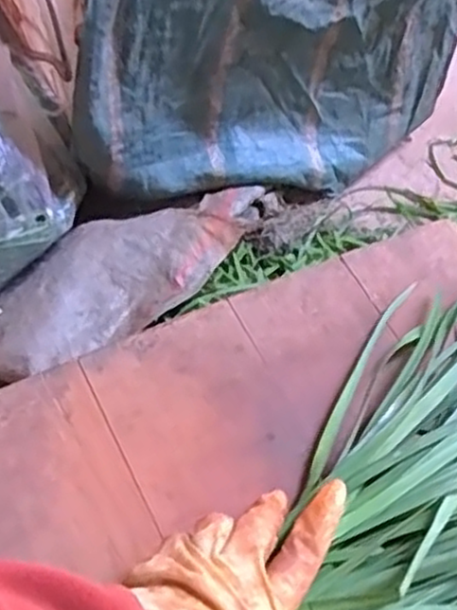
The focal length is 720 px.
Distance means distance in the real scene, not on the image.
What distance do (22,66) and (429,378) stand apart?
2.359 feet

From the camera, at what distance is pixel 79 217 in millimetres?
896

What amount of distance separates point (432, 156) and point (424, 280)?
1.989ft

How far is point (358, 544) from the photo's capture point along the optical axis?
384mm

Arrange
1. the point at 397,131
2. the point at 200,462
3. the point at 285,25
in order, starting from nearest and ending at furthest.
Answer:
the point at 200,462 → the point at 285,25 → the point at 397,131

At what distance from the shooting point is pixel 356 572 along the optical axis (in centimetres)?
37.4

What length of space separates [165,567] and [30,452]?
0.13 metres

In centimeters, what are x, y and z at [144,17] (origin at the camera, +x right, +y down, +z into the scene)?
(-8.3, -28.5, 73.1)

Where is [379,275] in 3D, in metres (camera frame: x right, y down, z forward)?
(0.111, -0.022, 0.525)

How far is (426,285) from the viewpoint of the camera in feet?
1.71

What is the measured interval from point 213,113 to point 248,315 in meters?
0.46

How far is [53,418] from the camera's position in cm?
45.0

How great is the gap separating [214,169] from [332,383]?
0.50 m

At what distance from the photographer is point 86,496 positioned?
423mm

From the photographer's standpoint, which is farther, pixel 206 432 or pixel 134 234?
pixel 134 234

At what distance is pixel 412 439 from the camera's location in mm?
430

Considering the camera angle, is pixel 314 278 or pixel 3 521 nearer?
pixel 3 521

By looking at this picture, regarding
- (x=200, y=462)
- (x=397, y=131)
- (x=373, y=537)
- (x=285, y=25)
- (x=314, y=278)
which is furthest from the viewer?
(x=397, y=131)

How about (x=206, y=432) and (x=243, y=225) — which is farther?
(x=243, y=225)

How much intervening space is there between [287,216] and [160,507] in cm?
58.6

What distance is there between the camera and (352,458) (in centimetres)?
41.1

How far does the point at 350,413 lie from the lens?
0.44 m

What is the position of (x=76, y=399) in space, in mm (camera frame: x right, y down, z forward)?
(-96, 59, 455)
